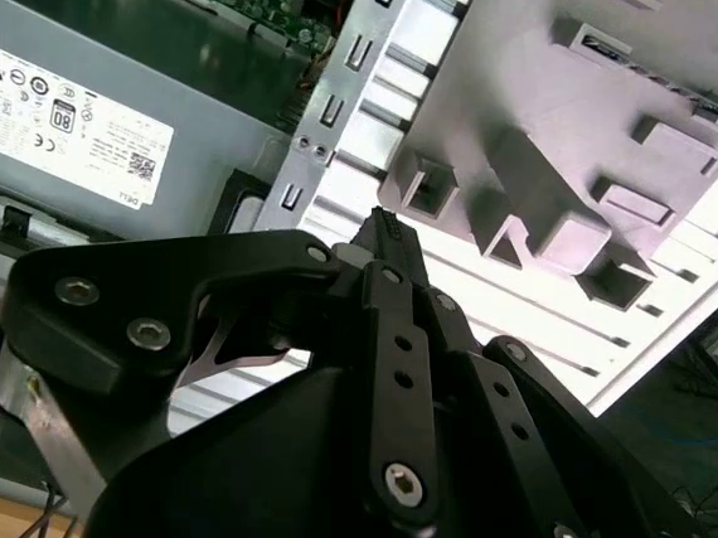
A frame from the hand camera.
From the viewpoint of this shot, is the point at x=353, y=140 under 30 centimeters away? no
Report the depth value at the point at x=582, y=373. 46.9 centimeters
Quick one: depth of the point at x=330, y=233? 39.8 centimeters
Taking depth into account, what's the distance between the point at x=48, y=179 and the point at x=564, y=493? 22.4 centimeters
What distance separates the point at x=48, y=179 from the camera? 21.0 centimeters
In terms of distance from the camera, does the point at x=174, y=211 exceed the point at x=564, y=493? yes
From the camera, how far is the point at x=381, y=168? 36.9 centimeters
